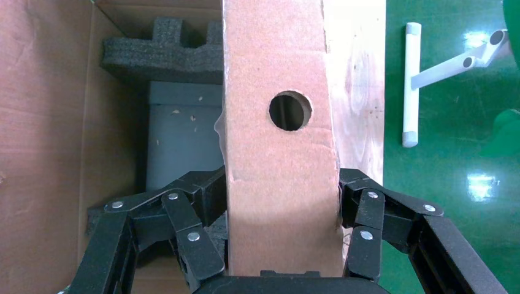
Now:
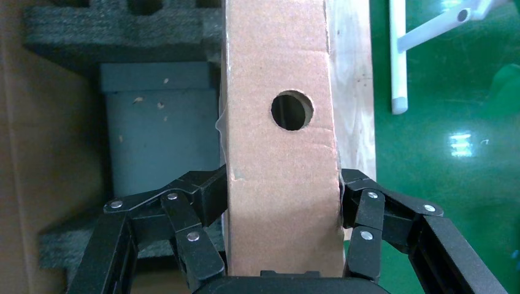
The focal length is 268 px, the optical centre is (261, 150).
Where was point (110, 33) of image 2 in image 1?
[164, 59]
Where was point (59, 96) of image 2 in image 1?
[116, 103]
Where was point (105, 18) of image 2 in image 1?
[162, 48]
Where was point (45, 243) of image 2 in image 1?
[92, 216]
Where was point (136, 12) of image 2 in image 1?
[185, 45]
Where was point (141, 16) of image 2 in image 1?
[188, 48]
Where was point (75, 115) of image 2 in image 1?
[123, 119]
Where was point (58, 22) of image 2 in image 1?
[128, 49]
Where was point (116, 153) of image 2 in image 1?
[152, 153]
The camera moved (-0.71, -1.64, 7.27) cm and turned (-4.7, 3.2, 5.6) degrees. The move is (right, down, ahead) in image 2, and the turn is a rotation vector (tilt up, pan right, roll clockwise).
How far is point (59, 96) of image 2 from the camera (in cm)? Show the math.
Same point in image 1: (116, 103)
Lens distortion: small
With the camera's turn undone = (116, 103) rotated by (4.7, -3.2, -5.6) degrees = (88, 94)
Shift in x = 88 - 59 = 29 px
Pixels from centre = 88 - 261 = -173 px
Depth = (focal length · move right - pixels from centre · move ahead) / shift = (268 · (-0.71) - (-173) · 7.27) / 29 = (-190.28 - (-1257.71)) / 29 = 1067.43 / 29 = 36.8 cm
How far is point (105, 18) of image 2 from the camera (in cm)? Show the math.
Same point in image 1: (162, 48)
Lens distortion: small
With the camera's turn undone = (162, 48) rotated by (4.7, -3.2, -5.6) degrees = (130, 31)
Shift in x = 130 - 105 = 25 px
Pixels from centre = 130 - 261 = -131 px
Depth = (focal length · move right - pixels from centre · move ahead) / shift = (268 · (-0.71) - (-131) · 7.27) / 25 = (-190.28 - (-952.37)) / 25 = 762.09 / 25 = 30.5 cm
